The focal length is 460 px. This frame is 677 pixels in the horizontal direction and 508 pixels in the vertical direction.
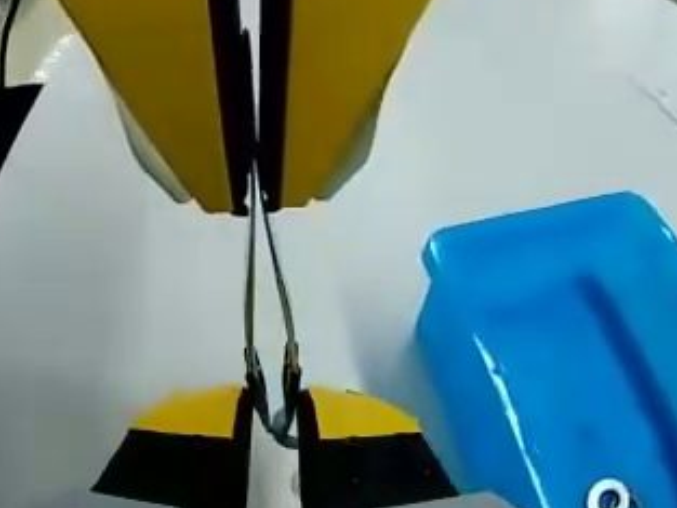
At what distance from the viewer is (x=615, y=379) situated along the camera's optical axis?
17.9cm

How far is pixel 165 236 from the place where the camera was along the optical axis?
0.220 m

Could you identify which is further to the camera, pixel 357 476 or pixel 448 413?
pixel 448 413

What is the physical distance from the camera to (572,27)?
478 mm

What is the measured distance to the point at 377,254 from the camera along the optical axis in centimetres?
22.4

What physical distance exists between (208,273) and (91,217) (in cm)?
7.9

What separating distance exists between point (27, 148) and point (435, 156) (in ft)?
0.908

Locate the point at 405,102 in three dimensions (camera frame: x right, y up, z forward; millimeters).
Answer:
(51, 109, 318)

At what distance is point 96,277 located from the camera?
198 mm

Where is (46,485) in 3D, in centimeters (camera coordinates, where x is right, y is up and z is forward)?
(-10.5, -9.4, 13.2)

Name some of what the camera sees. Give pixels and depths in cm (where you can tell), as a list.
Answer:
- container (513, 284): 19.6 cm
- tweezers (260, 284)

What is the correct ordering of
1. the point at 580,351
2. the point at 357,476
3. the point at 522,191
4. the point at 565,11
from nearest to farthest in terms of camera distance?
the point at 357,476, the point at 580,351, the point at 522,191, the point at 565,11

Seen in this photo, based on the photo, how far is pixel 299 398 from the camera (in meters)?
0.112

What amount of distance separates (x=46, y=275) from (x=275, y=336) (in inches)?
4.70

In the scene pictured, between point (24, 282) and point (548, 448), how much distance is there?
0.818ft

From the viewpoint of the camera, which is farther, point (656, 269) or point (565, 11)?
point (565, 11)

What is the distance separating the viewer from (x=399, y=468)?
0.256 feet

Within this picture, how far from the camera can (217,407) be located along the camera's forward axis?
0.318 ft
